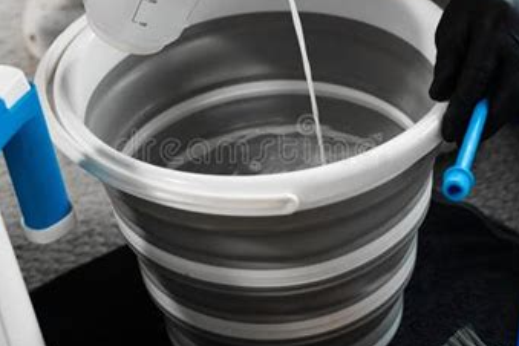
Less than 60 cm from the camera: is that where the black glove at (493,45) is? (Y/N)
N

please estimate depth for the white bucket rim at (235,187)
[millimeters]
Approx. 1244 mm

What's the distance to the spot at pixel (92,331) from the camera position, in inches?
Approx. 59.8 in

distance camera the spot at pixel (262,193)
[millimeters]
Approx. 1240 mm

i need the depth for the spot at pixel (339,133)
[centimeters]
Approx. 152.8 cm

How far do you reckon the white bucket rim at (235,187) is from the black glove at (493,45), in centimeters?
Approx. 21.4 cm

